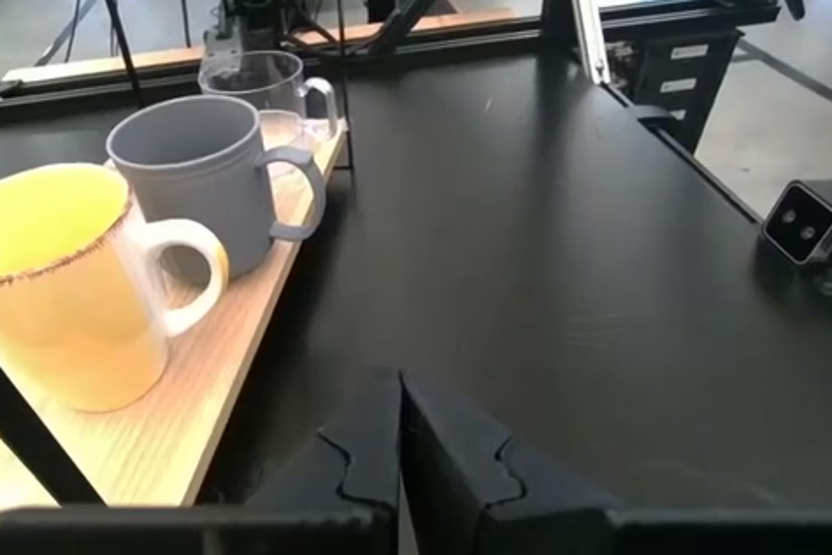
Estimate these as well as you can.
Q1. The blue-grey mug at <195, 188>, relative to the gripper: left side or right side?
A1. left

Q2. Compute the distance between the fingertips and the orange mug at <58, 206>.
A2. 8.7 inches

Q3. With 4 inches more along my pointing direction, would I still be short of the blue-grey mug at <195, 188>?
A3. yes

